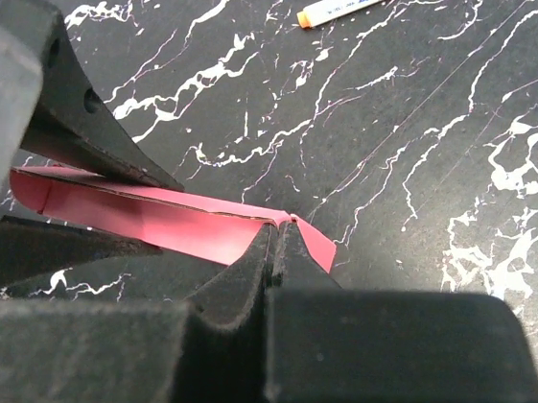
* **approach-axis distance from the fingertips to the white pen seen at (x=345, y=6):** 7 in.
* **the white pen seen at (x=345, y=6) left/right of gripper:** Right.
